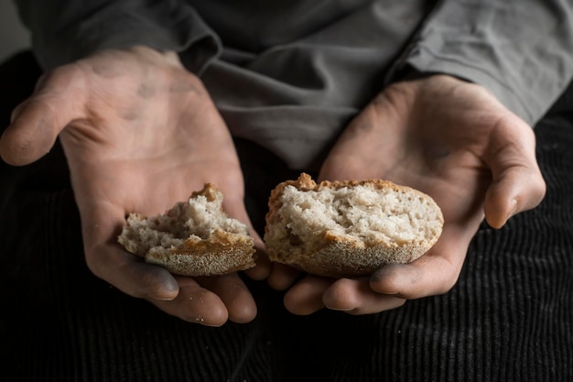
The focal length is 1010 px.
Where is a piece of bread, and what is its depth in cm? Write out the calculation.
Position in the image: (349, 224)
Opposite edges: (266, 226), (442, 224)
Size in pixels = sqrt((442 - 266)^2 + (226 - 224)^2) = 176 px
Actual size ≈ 9.2 cm
Depth = focal length * actual size / size in pixels = 1010 * 9.2 / 176 = 52.8 cm
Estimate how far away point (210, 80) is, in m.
0.690
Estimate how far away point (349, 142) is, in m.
0.627
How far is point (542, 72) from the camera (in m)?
0.678
